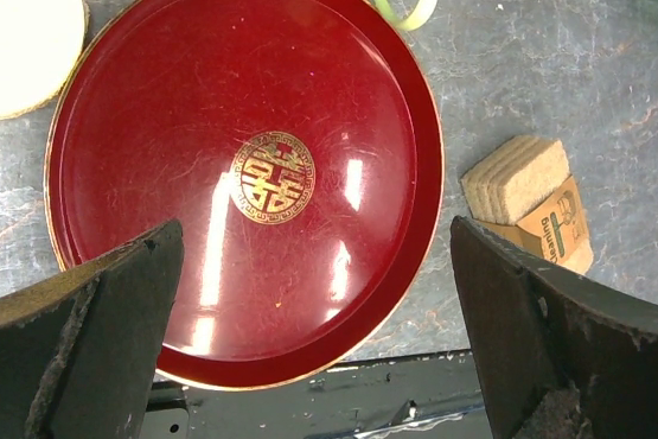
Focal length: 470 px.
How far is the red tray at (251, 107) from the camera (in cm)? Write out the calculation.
True size ≈ 29.9 cm
Edge pixels: (110, 24), (387, 317)
Size in pixels = √((387 - 110)² + (317 - 24)²) = 403 px
Depth = focal length · true size / size in pixels = 470 · 29.9 / 403 = 34.9 cm
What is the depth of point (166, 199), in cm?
31.3
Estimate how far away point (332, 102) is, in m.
0.37
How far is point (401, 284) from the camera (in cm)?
39.9
